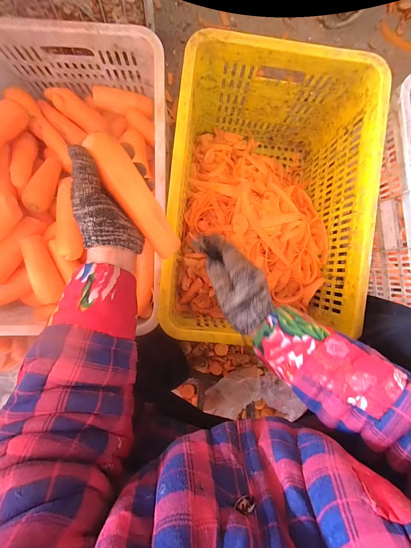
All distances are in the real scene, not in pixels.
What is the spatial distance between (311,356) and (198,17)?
3.107ft

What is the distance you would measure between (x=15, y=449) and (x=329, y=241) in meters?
0.593

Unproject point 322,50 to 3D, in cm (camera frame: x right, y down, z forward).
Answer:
(20.5, -39.4, 43.6)

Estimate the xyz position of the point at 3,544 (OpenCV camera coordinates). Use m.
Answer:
(-0.115, 0.154, 0.141)

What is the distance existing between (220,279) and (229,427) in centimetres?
16.0

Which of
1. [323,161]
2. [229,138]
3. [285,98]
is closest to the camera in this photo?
[285,98]

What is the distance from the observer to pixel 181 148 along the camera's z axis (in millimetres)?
423

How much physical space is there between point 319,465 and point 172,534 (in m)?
0.115

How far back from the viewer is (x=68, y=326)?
240 millimetres

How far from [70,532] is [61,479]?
0.032 metres

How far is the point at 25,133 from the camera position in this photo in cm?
49.3

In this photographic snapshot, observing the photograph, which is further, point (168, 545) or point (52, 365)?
point (52, 365)

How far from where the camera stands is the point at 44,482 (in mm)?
174

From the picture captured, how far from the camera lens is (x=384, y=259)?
1.855 ft

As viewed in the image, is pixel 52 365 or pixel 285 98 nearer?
pixel 52 365

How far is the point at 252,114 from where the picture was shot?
60.1cm

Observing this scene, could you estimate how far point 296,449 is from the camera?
0.218 metres

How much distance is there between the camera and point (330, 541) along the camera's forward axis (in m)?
0.151

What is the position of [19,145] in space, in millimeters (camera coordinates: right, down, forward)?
(-363, -251, 482)

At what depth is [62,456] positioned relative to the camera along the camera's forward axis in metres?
0.203

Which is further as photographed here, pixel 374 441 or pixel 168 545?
pixel 374 441

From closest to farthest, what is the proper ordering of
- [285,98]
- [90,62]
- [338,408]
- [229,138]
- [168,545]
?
[168,545], [338,408], [90,62], [285,98], [229,138]

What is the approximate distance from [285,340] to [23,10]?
0.760 metres
